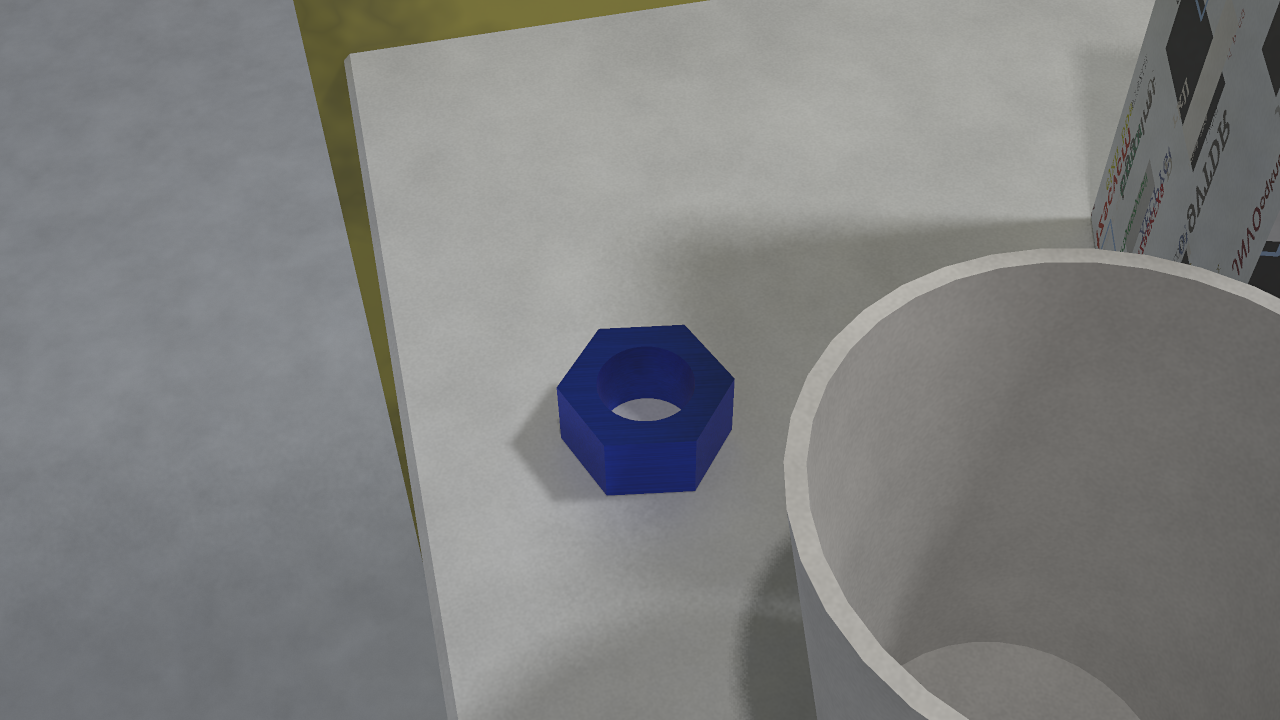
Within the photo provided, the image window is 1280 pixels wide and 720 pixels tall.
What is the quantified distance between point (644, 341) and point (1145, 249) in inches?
4.19

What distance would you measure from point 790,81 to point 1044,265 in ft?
0.62

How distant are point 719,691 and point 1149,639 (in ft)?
0.25

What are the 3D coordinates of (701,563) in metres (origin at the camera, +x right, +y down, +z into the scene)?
(0.012, 0.041, 0.282)

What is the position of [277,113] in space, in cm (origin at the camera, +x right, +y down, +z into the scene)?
(-43.6, -29.7, 169.6)

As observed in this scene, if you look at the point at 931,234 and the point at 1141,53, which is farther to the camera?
the point at 931,234

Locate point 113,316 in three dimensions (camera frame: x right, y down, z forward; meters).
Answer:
(-0.550, -0.045, 1.473)

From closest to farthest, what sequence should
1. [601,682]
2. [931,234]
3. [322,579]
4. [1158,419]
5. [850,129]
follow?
1. [1158,419]
2. [601,682]
3. [931,234]
4. [850,129]
5. [322,579]

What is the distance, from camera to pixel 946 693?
25.8 cm

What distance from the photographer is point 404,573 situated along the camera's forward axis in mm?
1255

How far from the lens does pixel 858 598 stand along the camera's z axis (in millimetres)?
235

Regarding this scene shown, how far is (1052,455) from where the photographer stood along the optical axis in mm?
234

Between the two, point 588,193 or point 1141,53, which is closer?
point 1141,53

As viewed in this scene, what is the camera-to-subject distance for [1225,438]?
217 millimetres

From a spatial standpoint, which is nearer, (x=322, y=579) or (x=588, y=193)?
(x=588, y=193)

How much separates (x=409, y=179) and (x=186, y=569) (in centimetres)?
99.2

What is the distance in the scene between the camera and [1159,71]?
0.965ft

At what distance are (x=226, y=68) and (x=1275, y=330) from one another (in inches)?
67.18

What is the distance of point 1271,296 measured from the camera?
204 mm

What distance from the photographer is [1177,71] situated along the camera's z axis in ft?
0.92

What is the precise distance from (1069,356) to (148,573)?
1171 millimetres

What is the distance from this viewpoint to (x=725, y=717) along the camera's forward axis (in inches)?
10.23

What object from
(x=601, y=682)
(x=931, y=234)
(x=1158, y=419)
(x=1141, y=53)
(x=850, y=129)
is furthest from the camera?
(x=850, y=129)
